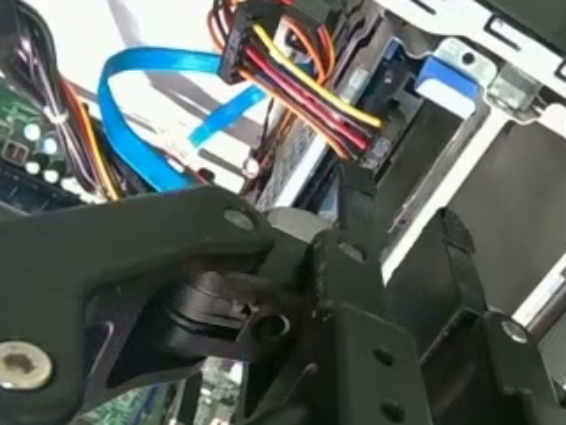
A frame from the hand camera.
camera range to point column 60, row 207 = 36 centimeters
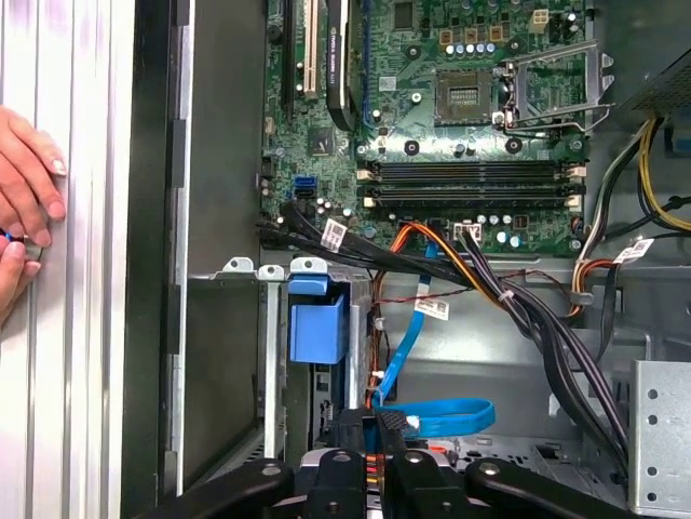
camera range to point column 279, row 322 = 20 centimeters
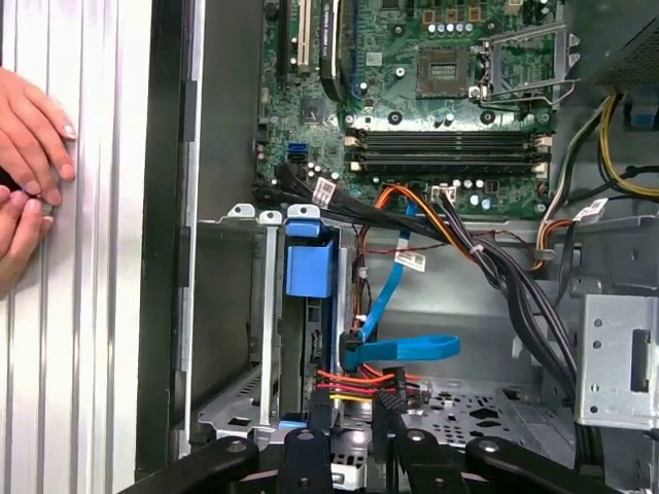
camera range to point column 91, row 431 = 41 centimeters
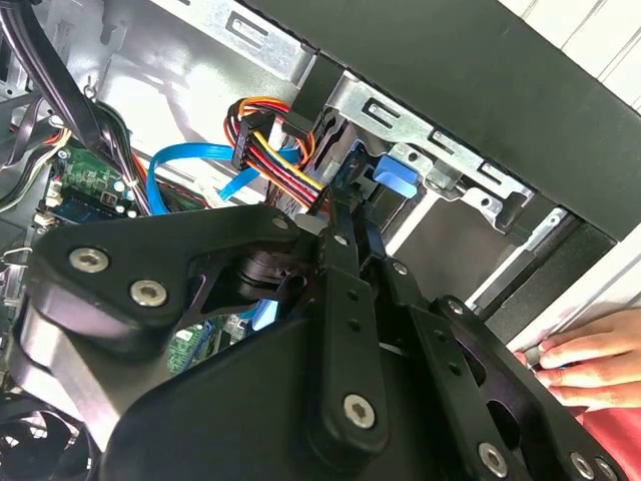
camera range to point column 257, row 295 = 11 centimeters
